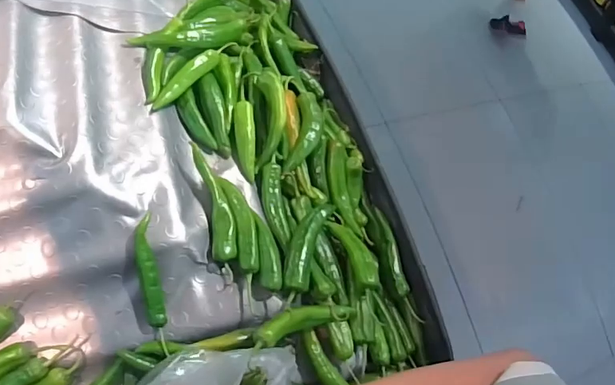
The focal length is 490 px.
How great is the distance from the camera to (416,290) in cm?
70.3

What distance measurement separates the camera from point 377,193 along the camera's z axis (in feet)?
2.50

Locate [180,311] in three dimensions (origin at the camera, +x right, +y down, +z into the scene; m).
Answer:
(-0.157, 0.147, 0.584)

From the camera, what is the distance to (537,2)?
2.37 m

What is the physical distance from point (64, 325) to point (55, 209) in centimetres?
14.7

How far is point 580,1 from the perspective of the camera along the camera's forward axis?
8.095 feet

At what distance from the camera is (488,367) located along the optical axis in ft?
1.18

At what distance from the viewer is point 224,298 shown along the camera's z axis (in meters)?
0.60

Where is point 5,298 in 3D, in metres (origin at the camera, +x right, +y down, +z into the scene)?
(-0.377, 0.129, 0.523)

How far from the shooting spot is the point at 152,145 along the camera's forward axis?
2.062 feet

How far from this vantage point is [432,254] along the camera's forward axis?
1796mm

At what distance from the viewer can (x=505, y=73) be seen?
219.2 cm

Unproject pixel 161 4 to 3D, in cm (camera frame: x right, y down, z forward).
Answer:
(-24.1, -32.5, 77.5)
